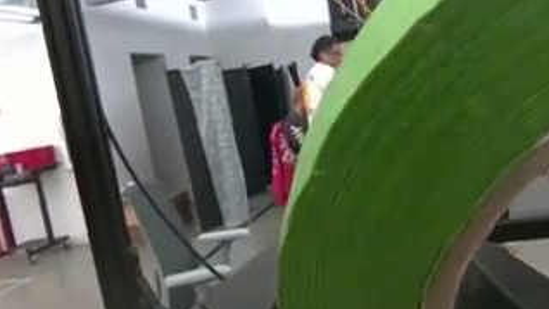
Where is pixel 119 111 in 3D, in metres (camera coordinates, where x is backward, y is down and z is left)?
(-5.250, -0.393, 1.394)

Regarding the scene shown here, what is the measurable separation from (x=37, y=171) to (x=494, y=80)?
5733 millimetres

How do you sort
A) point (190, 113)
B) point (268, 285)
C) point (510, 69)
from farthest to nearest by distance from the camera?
point (190, 113) > point (268, 285) > point (510, 69)

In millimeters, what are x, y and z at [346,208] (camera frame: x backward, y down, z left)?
(-69, 7, -9)

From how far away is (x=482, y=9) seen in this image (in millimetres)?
57

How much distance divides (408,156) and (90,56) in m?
0.609

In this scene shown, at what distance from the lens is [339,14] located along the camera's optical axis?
5396 mm

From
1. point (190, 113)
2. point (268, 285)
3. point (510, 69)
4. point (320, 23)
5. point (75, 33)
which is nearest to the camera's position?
point (510, 69)

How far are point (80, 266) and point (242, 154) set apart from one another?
69.87 inches

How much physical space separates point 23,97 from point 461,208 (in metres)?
5.797

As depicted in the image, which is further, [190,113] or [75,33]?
[190,113]

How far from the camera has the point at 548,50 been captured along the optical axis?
0.184ft

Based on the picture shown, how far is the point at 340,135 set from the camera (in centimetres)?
6.5

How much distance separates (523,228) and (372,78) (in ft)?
3.401

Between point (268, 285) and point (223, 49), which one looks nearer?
point (268, 285)

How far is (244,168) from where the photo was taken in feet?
18.177

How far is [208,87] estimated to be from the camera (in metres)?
5.019

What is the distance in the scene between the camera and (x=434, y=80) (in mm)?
60

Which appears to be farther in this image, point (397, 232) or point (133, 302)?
point (133, 302)

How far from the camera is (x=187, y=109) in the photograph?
468.1 centimetres

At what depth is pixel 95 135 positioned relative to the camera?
2.022ft

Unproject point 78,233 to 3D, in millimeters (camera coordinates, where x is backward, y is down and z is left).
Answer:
(-5425, 750, 1826)

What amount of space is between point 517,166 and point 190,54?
18.371ft
